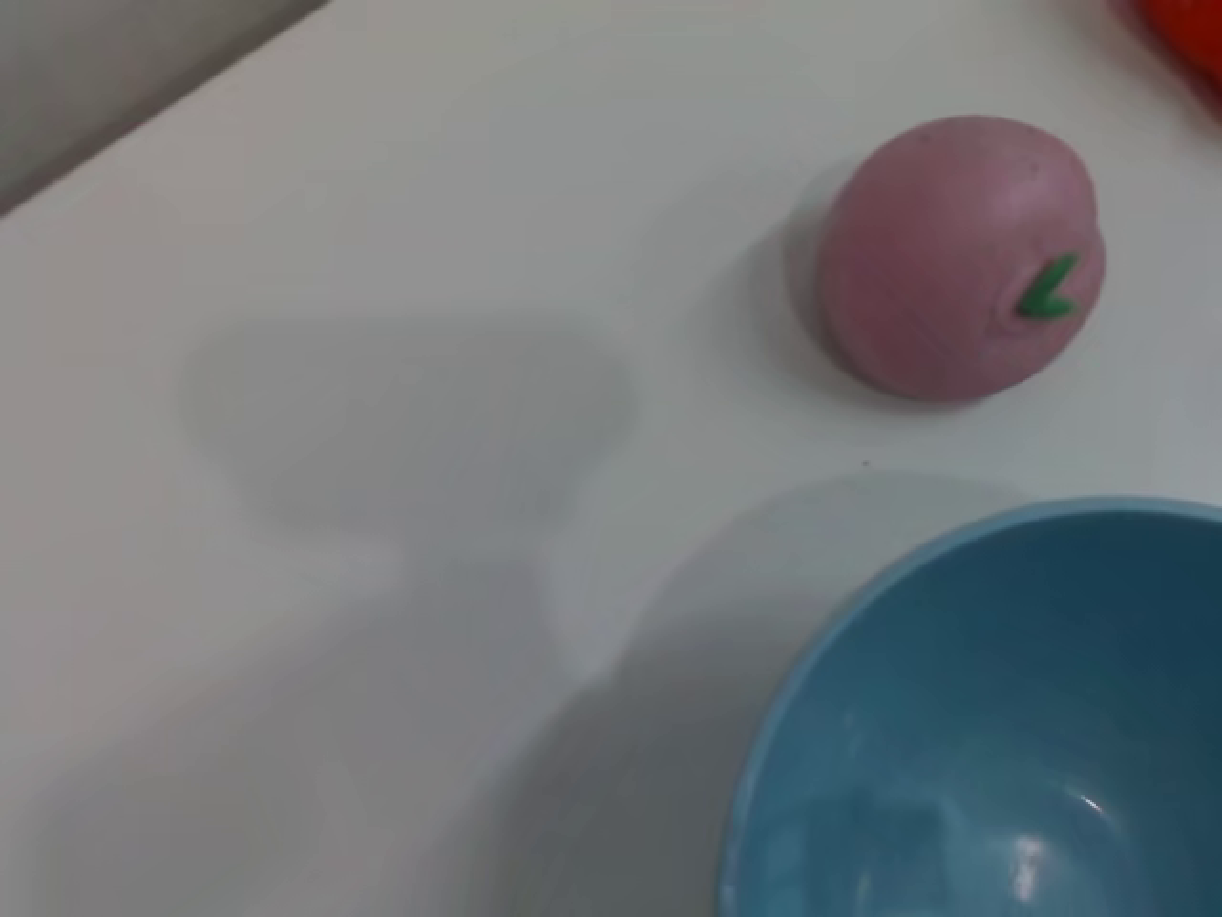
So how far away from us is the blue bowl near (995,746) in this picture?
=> 25.6 cm
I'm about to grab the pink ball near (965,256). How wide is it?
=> 6.2 cm
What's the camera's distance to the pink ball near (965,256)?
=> 25.1 cm
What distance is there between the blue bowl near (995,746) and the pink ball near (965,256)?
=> 10.6 cm
